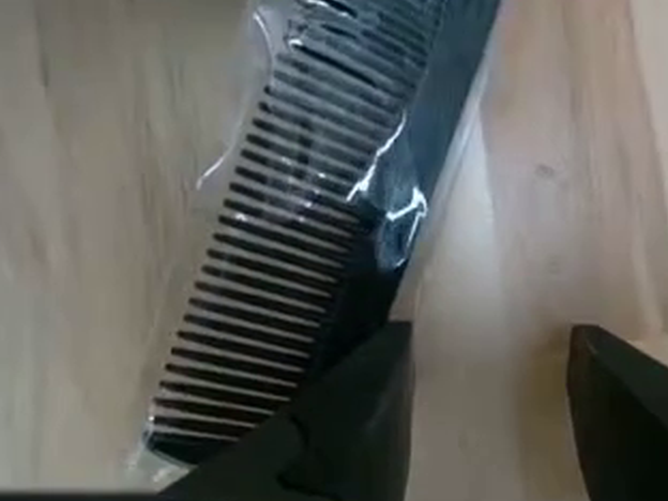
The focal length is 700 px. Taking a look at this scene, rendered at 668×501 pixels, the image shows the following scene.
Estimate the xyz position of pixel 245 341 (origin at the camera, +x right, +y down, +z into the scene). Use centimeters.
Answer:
(-1.3, 1.4, 10.9)

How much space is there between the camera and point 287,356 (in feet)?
0.355

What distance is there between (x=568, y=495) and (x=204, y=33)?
0.092 meters

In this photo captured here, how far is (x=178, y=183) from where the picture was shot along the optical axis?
11.1 centimetres

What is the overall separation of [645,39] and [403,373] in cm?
6.5

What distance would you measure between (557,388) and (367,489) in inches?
1.95

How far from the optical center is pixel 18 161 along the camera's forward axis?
113 mm

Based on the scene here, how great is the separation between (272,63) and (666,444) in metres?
0.075

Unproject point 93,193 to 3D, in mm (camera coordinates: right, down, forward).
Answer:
(-36, -9, 112)

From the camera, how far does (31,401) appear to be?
0.114m

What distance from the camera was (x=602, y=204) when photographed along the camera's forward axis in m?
0.106

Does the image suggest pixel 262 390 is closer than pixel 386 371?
No

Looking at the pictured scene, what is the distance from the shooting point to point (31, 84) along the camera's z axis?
0.369 ft

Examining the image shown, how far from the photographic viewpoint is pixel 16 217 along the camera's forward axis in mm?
113

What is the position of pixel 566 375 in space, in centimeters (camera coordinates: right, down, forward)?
(3.7, 2.0, 10.7)

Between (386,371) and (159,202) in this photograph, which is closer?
(386,371)

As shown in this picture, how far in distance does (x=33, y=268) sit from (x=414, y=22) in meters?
0.069

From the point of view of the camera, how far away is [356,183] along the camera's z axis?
0.106 metres

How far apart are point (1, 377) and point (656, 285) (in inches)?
4.05

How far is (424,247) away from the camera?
0.107 meters
